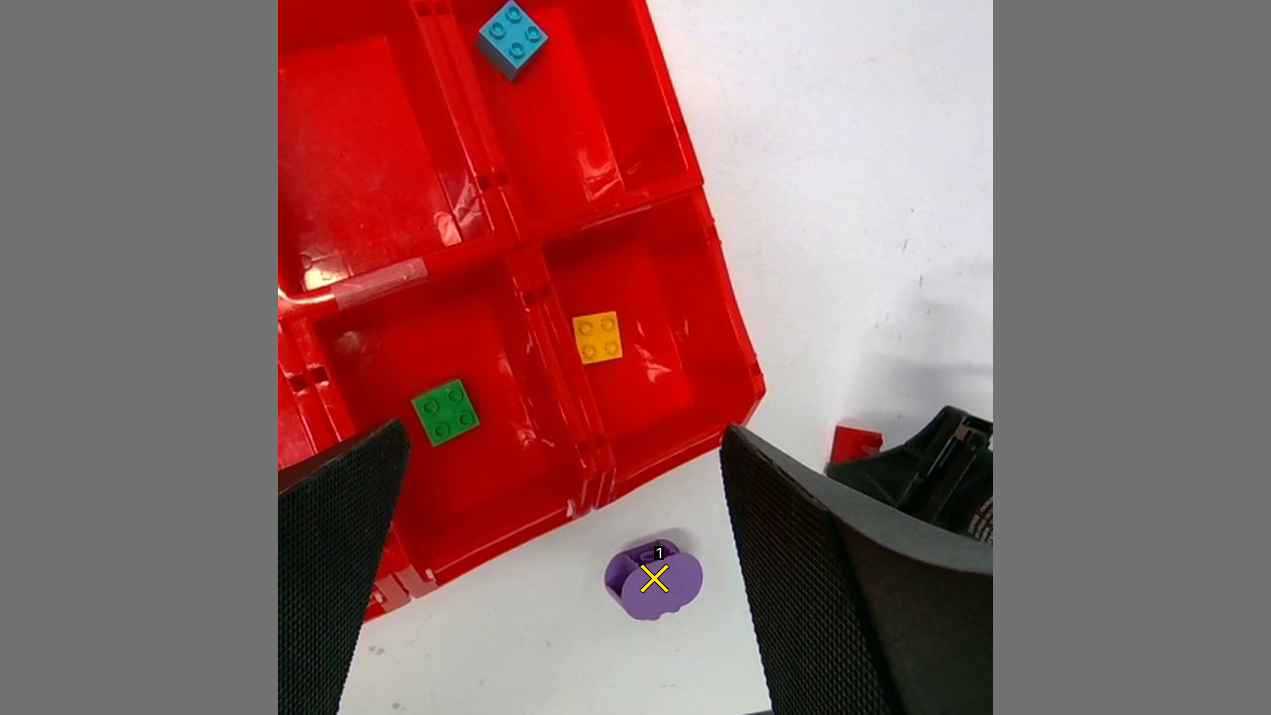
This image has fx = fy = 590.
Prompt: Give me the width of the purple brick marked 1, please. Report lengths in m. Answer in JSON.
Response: {"value_m": 0.063}

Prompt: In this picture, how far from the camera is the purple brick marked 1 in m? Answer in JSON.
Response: {"value_m": 0.396}

